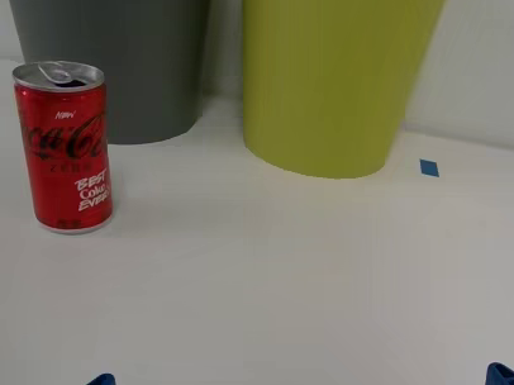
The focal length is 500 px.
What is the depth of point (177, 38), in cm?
44.4
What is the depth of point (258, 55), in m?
0.438
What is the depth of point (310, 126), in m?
0.448
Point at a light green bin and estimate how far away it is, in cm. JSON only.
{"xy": [338, 14], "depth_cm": 38.8}
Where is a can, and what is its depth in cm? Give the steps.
Position in the image: (62, 118)
Endpoints: (56, 61), (78, 232)
Size in pixels = sqrt((78 - 56)^2 + (232 - 61)^2) = 172 px
Actual size ≈ 11.2 cm
Distance = focal length * actual size / size in pixels = 500 * 11.2 / 172 = 32.6 cm
